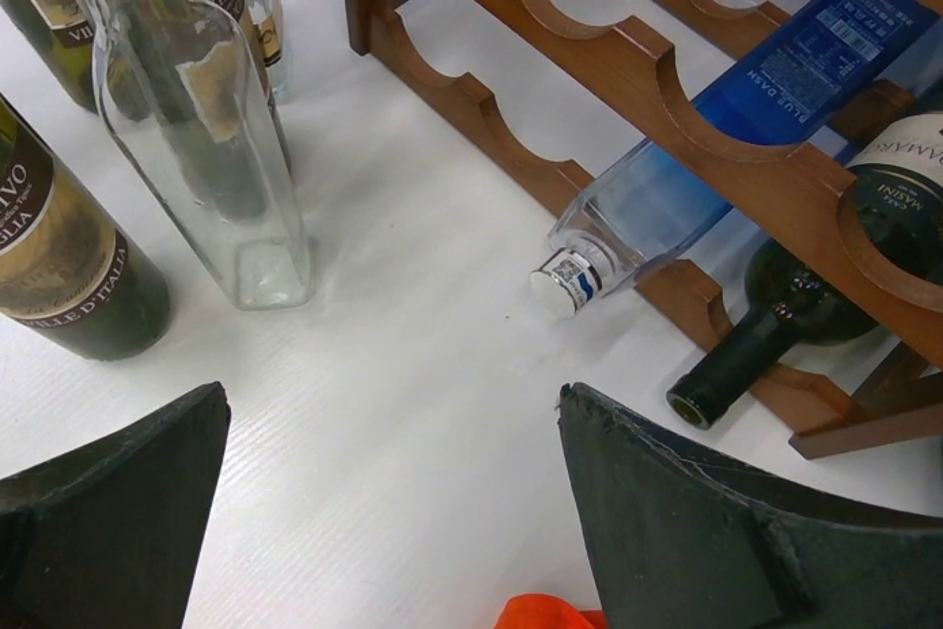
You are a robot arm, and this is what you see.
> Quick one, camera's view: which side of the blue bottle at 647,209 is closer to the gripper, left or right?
Left.
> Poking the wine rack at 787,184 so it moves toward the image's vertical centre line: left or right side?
Right.
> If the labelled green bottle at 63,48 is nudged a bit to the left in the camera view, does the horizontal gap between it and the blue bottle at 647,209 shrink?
No.
